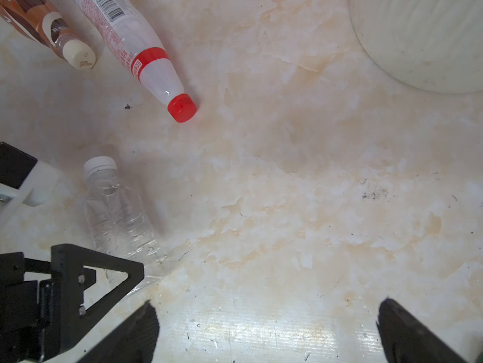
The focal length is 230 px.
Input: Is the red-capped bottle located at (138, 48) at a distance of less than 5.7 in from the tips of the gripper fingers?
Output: No
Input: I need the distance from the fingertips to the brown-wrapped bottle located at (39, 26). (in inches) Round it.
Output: 17
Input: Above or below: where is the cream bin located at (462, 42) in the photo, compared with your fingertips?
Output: Above
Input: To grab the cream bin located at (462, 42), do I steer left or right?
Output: right
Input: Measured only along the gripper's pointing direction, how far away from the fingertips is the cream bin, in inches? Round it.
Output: 5
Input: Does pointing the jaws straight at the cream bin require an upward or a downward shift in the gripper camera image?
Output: up
